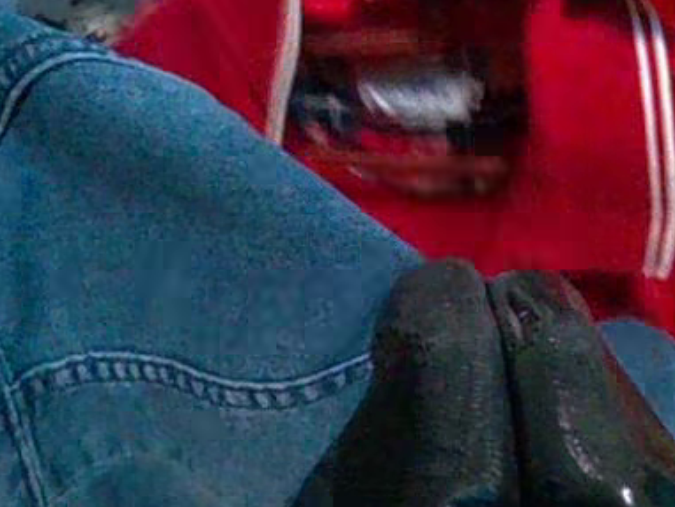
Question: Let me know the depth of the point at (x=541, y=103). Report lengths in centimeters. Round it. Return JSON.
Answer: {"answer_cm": 25}

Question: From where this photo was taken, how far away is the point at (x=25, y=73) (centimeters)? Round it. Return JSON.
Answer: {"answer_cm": 19}

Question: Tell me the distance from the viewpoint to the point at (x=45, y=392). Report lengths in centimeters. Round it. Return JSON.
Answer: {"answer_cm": 22}

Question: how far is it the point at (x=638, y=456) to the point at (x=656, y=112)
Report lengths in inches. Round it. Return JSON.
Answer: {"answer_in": 8}

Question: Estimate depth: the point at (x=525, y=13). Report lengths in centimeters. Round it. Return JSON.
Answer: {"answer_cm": 25}

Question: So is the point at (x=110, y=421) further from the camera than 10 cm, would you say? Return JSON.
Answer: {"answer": true}

